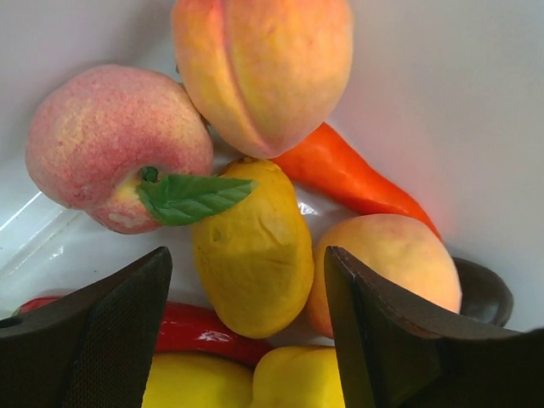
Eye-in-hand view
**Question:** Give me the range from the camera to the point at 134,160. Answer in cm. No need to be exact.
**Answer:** Approximately 13 cm.

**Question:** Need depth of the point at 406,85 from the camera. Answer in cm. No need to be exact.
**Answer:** 17 cm from the camera.

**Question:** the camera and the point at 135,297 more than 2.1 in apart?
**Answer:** Yes.

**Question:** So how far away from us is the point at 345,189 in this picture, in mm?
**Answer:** I'd say 201 mm.

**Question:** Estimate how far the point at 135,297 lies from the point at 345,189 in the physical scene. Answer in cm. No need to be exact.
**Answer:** Just about 13 cm.

